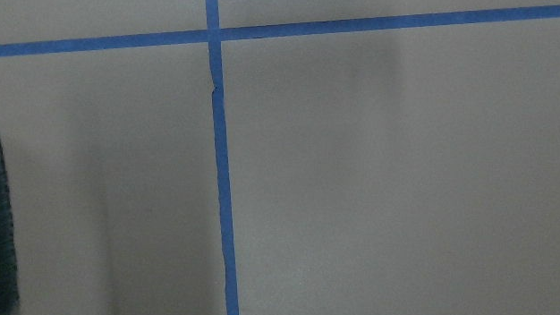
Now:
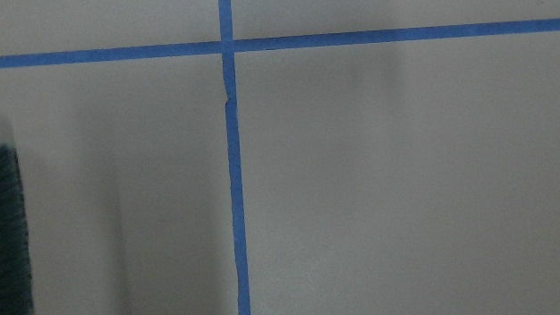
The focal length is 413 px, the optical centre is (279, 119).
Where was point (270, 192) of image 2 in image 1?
[258, 182]
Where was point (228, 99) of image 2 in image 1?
[215, 88]
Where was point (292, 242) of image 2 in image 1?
[279, 232]
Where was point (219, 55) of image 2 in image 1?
[205, 43]
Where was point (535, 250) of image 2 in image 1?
[525, 239]
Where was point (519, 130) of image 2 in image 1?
[508, 118]
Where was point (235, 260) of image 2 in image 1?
[223, 251]
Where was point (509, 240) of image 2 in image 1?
[498, 229]
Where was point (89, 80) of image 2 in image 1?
[74, 69]
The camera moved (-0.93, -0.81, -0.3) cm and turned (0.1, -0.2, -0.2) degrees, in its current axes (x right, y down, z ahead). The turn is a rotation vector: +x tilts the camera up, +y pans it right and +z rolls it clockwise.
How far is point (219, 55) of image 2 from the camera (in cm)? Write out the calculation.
Same point in image 1: (205, 43)
Lens distortion: small
With the camera's turn undone = (205, 43) rotated by (-0.1, 0.2, 0.2) degrees = (207, 44)
Parallax in x = 207 - 219 = -12 px
Pixels from centre = 207 - 279 = -72 px
Depth = (focal length × move right - pixels from centre × move ahead) / parallax = (413 × (-0.93) - (-72) × (-0.3)) / (-12) = (-384.09 - 21.6) / (-12) = -405.69 / (-12) = 33.8 cm
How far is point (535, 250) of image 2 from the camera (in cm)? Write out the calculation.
Same point in image 1: (525, 239)
Lens distortion: small
With the camera's turn undone = (525, 239) rotated by (-0.1, 0.2, 0.2) degrees = (527, 241)
Parallax in y = 241 - 250 = -9 px, too small to triangulate
Depth ≈ 33.7 cm
